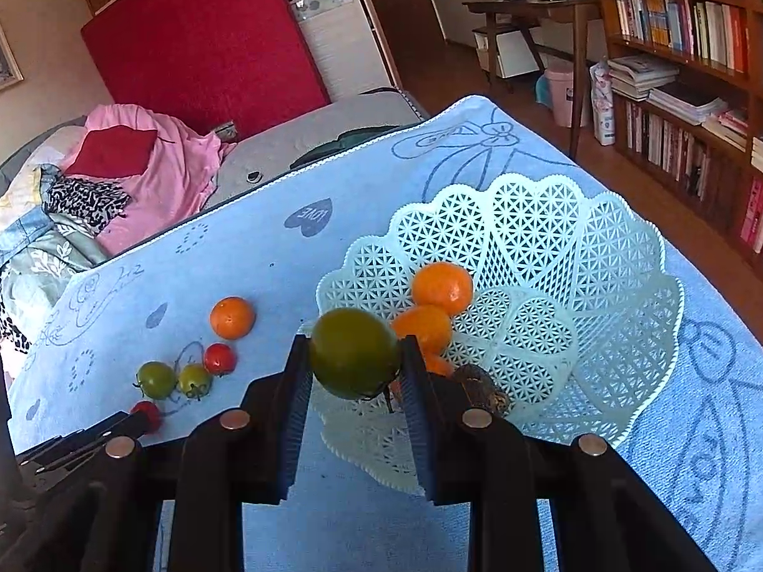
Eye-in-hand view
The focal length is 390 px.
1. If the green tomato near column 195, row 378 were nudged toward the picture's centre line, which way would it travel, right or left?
right
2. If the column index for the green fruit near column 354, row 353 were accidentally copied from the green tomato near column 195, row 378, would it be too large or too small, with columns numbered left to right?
too small
